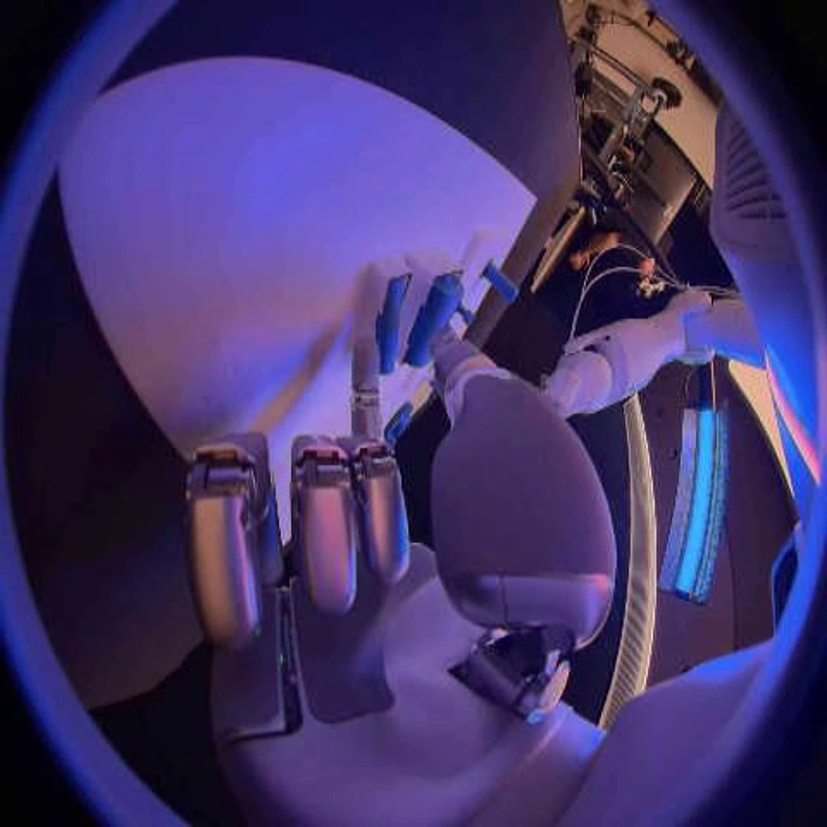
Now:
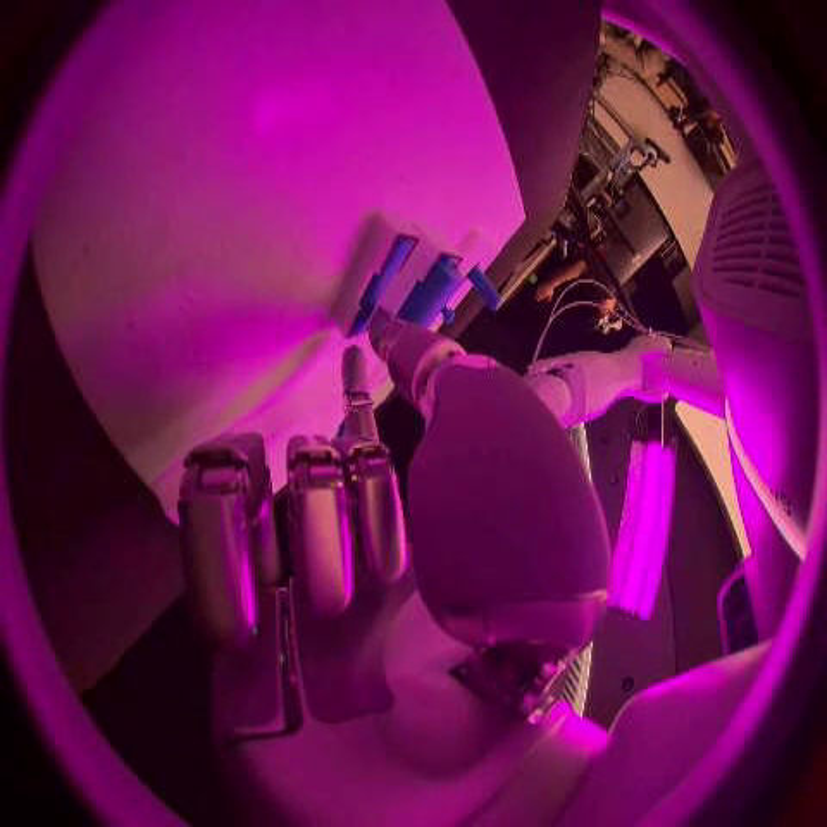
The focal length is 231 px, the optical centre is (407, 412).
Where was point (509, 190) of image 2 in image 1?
[506, 185]
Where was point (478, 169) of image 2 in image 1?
[463, 183]
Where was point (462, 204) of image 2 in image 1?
[457, 218]
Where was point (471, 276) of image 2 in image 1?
[486, 275]
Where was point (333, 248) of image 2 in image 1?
[342, 299]
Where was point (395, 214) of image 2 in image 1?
[388, 258]
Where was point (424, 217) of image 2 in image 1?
[421, 244]
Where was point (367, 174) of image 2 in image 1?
[356, 236]
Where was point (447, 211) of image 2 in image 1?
[442, 230]
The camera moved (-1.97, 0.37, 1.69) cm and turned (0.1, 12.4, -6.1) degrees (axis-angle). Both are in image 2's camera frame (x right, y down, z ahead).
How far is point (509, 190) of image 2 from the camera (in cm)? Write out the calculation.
Match in image 1: (506, 185)
Lens distortion: too large to triangulate
Depth by eye ≈ 14.8 cm
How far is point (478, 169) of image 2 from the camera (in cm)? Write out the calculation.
Match in image 1: (463, 183)
Lens distortion: too large to triangulate
Depth by eye ≈ 10.2 cm
